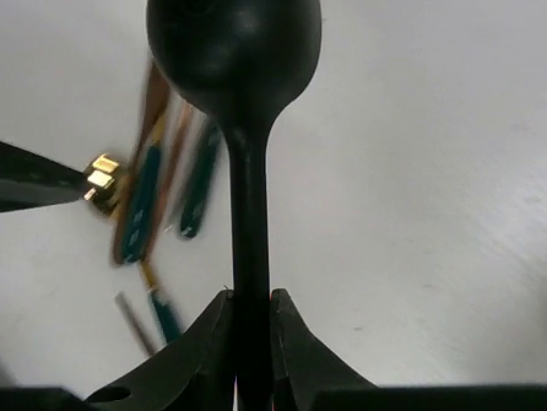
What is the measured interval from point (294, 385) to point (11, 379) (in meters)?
0.37

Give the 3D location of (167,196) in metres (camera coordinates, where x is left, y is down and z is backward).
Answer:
(0.072, -0.005, -0.332)

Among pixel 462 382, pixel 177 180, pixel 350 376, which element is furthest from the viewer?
pixel 177 180

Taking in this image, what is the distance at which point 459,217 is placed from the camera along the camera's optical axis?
0.28 m

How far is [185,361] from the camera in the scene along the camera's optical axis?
0.290 ft

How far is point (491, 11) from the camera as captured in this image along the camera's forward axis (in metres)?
0.28

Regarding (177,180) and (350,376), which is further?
(177,180)

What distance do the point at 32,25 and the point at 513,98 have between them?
0.34m

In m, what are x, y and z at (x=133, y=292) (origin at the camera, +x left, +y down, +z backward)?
(0.098, 0.061, -0.336)

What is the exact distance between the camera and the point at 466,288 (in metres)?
0.28

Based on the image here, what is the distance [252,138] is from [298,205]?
0.18m

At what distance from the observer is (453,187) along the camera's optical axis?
281 mm

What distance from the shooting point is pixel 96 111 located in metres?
0.35

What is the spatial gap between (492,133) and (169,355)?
0.24 metres

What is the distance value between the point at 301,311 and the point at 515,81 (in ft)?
0.60

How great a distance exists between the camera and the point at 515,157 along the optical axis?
0.27 metres

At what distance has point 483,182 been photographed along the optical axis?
0.28 metres

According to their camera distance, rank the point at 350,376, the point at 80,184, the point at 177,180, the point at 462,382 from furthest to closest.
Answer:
the point at 177,180, the point at 462,382, the point at 80,184, the point at 350,376

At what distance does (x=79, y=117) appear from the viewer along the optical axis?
0.36 metres

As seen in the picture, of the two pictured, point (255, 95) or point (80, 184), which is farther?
point (80, 184)

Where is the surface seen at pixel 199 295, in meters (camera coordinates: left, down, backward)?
(0.050, 0.060, -0.322)

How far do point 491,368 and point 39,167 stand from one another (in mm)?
253
